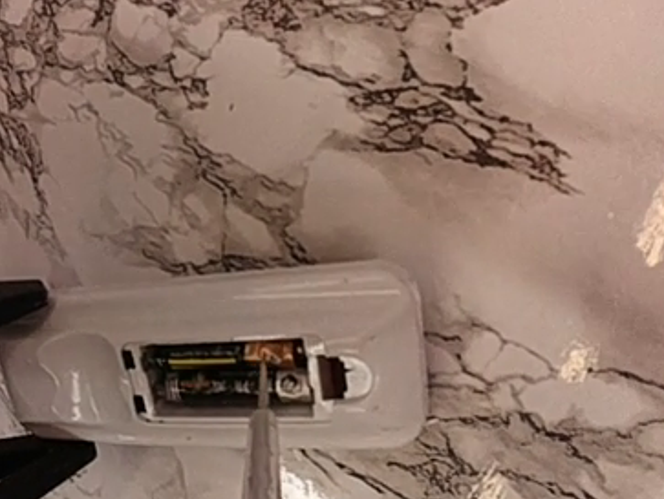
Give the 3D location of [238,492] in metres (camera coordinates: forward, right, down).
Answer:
(0.198, -0.030, 0.081)

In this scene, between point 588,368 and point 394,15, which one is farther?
point 394,15

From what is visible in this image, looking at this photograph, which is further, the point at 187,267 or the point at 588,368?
the point at 187,267

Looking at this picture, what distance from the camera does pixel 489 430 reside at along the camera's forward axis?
165 mm

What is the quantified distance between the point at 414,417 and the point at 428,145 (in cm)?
7.5

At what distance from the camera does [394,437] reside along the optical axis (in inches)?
6.16

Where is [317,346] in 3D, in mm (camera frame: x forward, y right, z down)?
(152, -3, 23)

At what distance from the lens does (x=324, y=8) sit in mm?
192

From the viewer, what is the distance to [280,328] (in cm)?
15.2

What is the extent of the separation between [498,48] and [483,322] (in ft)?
0.25

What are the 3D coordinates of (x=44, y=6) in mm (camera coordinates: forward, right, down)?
(253, -127, -114)

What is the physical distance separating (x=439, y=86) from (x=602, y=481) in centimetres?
11.7

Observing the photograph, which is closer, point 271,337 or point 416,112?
point 271,337

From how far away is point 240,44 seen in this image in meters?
0.20

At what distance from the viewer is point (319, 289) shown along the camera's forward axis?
0.496 ft

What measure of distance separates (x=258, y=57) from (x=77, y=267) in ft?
0.36

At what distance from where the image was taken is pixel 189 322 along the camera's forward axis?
157 millimetres

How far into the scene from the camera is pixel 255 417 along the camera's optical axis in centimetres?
13.3

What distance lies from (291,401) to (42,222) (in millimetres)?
150

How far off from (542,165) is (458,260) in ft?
0.11

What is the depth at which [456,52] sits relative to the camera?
17.4 cm

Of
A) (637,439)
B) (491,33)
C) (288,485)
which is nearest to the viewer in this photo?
(637,439)

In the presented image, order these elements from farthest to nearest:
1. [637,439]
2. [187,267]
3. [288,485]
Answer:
[187,267] → [288,485] → [637,439]
